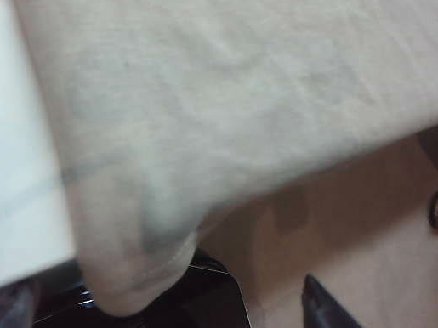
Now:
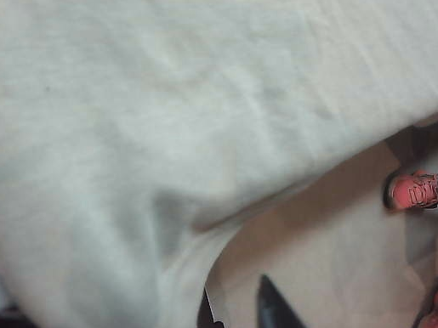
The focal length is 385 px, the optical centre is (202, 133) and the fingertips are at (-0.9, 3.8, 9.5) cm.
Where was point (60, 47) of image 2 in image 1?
[137, 30]
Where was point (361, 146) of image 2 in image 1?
[403, 132]
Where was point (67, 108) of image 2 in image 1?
[142, 81]
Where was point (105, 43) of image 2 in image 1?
[172, 29]
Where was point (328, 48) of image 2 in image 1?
[368, 39]
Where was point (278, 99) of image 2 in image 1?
[322, 84]
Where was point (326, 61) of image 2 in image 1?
[366, 51]
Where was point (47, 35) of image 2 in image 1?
[127, 20]
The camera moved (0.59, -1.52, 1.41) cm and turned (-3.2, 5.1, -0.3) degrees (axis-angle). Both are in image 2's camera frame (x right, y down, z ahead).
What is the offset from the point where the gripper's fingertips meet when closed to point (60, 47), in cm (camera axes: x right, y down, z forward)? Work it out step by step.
Same point in image 1: (137, 30)
Lens distortion: small
With the camera's turn undone = (137, 30) rotated by (3.2, -5.1, 0.3) degrees = (100, 4)
Disparity in y = 4 - 47 = -43 px
Pixels from centre = 4 - 133 = -129 px
Depth = (focal length · move down - pixels from centre · move ahead) / disparity = (385 · (-1.52) - (-129) · 1.41) / (-43) = (-585.2 - (-181.89)) / (-43) = -403.31 / (-43) = 9.4 cm
Right of the camera = (x - centre x) · depth / focal length = (60 - 202) · 9.4 / 385 = -3.5 cm
Down from the camera = (y - centre y) · depth / focal length = (47 - 133) · 9.4 / 385 = -2.1 cm
Offset = (right, down, depth) - fingertips = (-3.5, -2.1, 9.4) - (-0.9, 3.8, 9.5) = (-2.6, -5.9, -0.1) cm
Between the fingers? no
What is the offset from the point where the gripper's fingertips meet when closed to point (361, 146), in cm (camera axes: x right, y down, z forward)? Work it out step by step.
Same point in image 1: (403, 132)
Lens distortion: small
With the camera's turn undone = (403, 132) rotated by (3.2, -5.1, 0.3) degrees = (362, 112)
Disparity in y = 112 - 146 = -34 px
Pixels from centre = 112 - 133 = -21 px
Depth = (focal length · move down - pixels from centre · move ahead) / disparity = (385 · (-1.52) - (-21) · 1.41) / (-34) = (-585.2 - (-29.61)) / (-34) = -555.59 / (-34) = 16.3 cm
Right of the camera = (x - centre x) · depth / focal length = (361 - 202) · 16.3 / 385 = 6.7 cm
Down from the camera = (y - centre y) · depth / focal length = (146 - 133) · 16.3 / 385 = 0.6 cm
Offset = (right, down, depth) - fingertips = (6.7, 0.6, 16.3) - (-0.9, 3.8, 9.5) = (7.6, -3.2, 6.8) cm
Between the fingers? no
